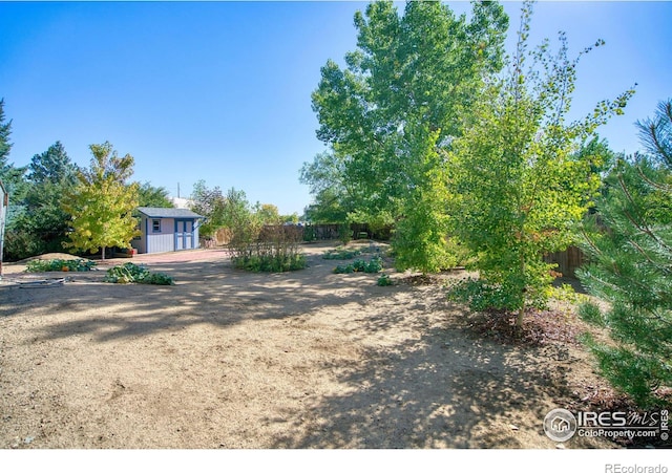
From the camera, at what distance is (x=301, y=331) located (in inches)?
186

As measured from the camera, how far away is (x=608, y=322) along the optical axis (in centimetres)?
236

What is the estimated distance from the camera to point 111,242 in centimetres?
1609

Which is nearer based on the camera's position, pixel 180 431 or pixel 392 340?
pixel 180 431

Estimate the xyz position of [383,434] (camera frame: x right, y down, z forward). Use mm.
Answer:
(339, 1409, 2410)

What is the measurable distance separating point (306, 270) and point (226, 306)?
609 cm

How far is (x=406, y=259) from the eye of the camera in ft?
27.0

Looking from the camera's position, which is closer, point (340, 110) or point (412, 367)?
point (412, 367)

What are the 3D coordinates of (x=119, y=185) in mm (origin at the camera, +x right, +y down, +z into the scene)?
(-11118, -2638, 17406)

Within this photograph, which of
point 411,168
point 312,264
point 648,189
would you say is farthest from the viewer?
point 312,264

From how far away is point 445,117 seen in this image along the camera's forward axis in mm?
12023

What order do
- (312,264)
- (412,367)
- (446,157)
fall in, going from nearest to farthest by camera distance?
(412,367), (446,157), (312,264)

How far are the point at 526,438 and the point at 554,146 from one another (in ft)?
11.2

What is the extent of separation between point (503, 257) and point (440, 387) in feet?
6.56

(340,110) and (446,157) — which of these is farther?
(340,110)

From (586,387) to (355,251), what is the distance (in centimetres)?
1395

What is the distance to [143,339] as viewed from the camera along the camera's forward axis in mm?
3914

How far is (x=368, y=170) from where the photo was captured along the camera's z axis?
513 inches

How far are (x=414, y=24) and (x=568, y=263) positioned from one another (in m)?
9.46

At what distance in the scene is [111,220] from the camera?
1594cm

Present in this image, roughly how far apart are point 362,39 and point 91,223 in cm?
1448

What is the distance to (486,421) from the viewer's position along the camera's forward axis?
8.52ft

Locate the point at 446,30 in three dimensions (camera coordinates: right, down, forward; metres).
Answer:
(3.97, -7.38, 12.18)
